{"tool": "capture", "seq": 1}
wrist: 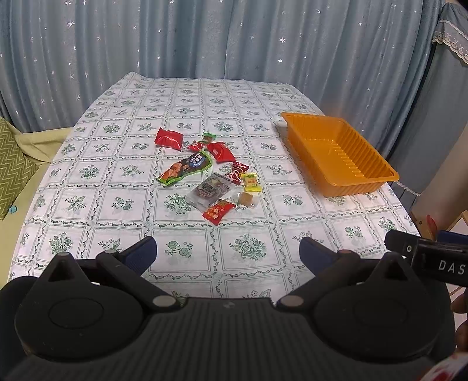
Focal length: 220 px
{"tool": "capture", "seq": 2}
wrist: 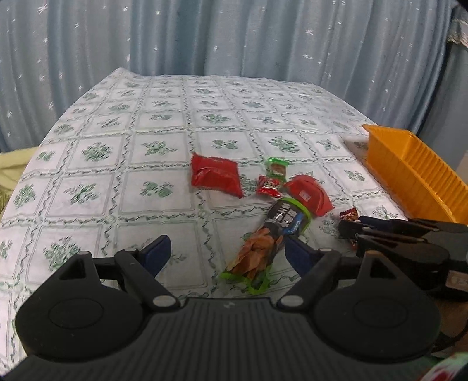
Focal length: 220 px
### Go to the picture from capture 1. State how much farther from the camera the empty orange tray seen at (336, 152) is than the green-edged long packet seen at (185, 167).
~5.3 in

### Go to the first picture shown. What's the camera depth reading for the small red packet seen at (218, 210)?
~13.5 in

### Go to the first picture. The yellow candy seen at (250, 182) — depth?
~16.0 in

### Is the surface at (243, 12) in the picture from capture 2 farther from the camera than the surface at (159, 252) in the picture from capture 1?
yes

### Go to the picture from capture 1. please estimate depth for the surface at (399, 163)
~43.2 in

